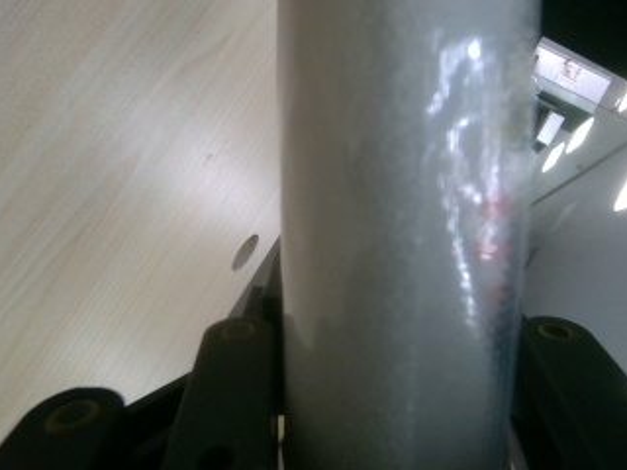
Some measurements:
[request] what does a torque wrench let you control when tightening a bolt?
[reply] how tightly it's turned
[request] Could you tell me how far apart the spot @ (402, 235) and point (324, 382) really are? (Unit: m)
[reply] About 0.026 m.
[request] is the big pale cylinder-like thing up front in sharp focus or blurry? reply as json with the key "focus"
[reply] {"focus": "blurry"}
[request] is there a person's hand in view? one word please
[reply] no
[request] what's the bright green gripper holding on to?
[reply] the gripper's black, not green; it's around a pale, shiny roll-like thing
